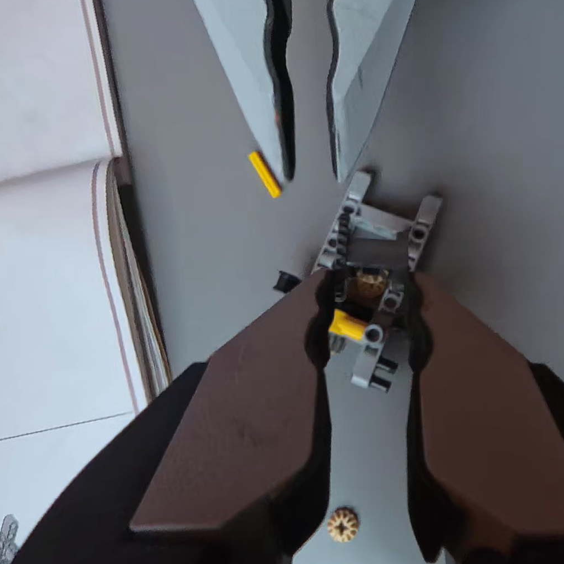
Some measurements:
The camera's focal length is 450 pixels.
Out of point [374, 297] and point [131, 204], the one further from the camera is point [131, 204].
As the crow flies, point [121, 309] to point [131, 204] is 2 inches.
Measured from the camera, point [513, 309] is 7 inches away.
